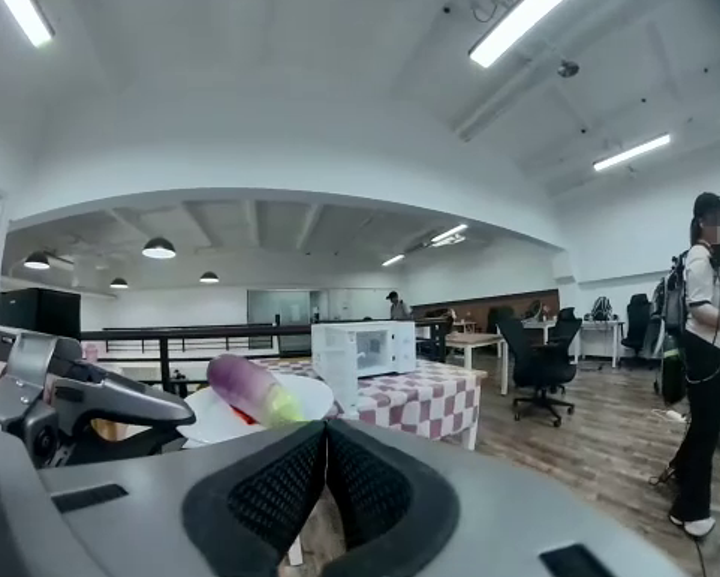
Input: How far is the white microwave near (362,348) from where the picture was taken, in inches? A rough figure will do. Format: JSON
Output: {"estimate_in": 50}
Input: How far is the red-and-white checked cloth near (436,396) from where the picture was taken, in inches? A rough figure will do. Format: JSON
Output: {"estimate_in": 32}
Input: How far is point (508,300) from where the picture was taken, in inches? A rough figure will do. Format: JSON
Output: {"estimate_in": 192}
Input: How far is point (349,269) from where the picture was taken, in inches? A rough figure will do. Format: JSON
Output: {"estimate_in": 279}
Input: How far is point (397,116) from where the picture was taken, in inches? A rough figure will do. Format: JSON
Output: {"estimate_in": 96}
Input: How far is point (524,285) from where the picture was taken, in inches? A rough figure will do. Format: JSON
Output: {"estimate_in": 181}
